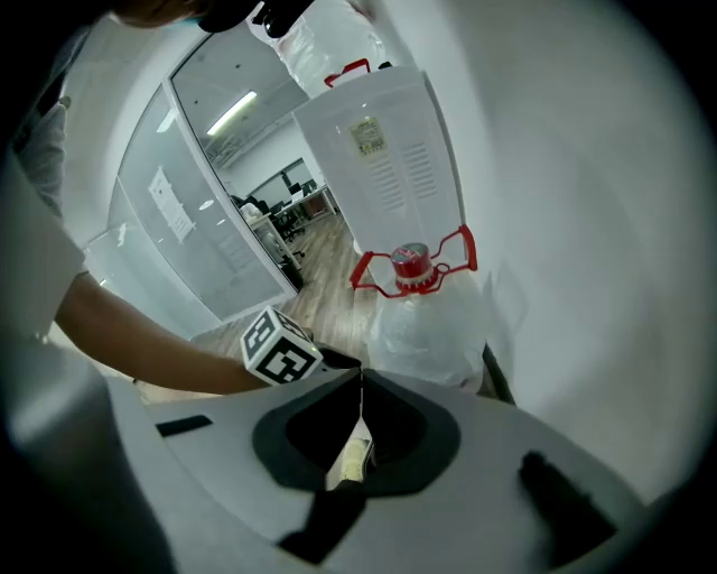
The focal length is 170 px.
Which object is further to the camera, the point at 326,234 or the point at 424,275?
the point at 326,234

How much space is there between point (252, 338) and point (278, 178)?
4344 mm

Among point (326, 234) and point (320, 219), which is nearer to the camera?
point (326, 234)

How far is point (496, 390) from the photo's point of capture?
0.42 metres

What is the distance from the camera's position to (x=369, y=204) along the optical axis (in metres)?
0.36

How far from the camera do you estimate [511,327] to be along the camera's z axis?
11.49 inches

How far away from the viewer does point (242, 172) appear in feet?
9.94

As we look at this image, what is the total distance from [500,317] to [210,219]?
1.83 metres

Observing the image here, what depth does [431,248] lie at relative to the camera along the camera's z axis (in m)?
0.41

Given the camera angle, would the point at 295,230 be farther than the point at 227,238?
Yes

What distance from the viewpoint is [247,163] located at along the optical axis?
2.91m

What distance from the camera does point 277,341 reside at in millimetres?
175

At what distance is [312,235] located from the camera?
3.25 m

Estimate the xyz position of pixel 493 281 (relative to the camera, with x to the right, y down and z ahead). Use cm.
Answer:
(30.3, -1.0, 32.9)

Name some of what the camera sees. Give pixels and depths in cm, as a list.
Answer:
- jug [426,314]: 25.4 cm

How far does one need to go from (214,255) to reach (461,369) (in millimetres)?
1866

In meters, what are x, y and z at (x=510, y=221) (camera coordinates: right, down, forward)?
(0.239, -0.104, 0.208)

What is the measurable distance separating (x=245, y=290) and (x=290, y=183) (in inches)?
115.79
